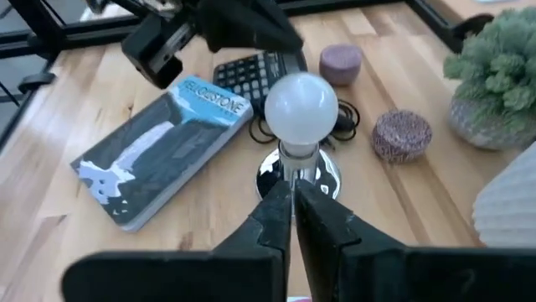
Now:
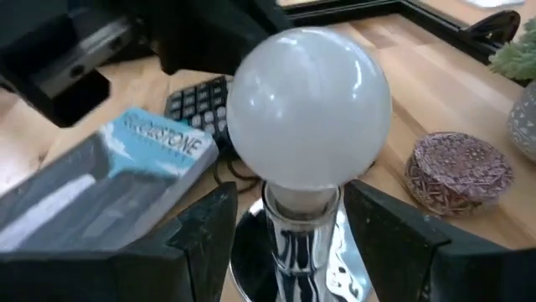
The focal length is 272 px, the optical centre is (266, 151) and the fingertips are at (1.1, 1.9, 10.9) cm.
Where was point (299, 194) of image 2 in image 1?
[296, 146]
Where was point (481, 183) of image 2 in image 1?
[410, 142]
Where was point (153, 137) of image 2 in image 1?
[209, 99]
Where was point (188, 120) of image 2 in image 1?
[231, 88]
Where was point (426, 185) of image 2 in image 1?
[380, 142]
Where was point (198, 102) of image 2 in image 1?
[238, 75]
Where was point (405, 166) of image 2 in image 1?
[372, 129]
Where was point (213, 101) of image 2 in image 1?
[249, 75]
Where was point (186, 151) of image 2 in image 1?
[233, 110]
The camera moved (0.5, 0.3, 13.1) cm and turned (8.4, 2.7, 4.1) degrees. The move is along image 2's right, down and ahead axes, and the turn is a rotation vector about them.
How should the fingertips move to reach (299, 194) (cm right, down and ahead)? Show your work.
Match in image 1: (296, 146)
Lens distortion: too large to triangulate
Depth by eye ≈ 8.7 cm
Right of the camera = (x − centre x) × depth ÷ focal length = (299 − 266) × 8.7 ÷ 272 = 1.1 cm
Down from the camera = (y − centre y) × depth ÷ focal length = (194 − 151) × 8.7 ÷ 272 = 1.4 cm
From the fingertips = (right, down, depth) − fingertips = (1.1, 1.4, 8.7) − (1.1, 1.9, 10.9) = (0.0, -0.5, -2.2) cm
Is that point where the fingertips would close? maybe
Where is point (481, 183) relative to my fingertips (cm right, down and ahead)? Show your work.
Match in image 1: (410, 142)
Lens distortion: small
Without the rotation = (410, 142) rotated by (-8.4, -2.7, -4.1) degrees = (395, 172)
Disparity in x = 395 − 481 = -86 px
Pixels from centre = 395 − 266 = 129 px
Depth = (focal length × move right − pixels from centre × move ahead) ÷ disparity = (272 × 0.5 − 129 × 13.1) ÷ (-86) = (136 − 1689.9) ÷ (-86) = -1553.9 ÷ (-86) = 18.1 cm
Right of the camera ≈ 14.5 cm
Down from the camera ≈ 2.1 cm
From the fingertips = (right, down, depth) − fingertips = (14.5, 2.1, 18.1) − (1.1, 1.9, 10.9) = (13.4, 0.2, 7.2) cm
Is that point where the fingertips would close? no
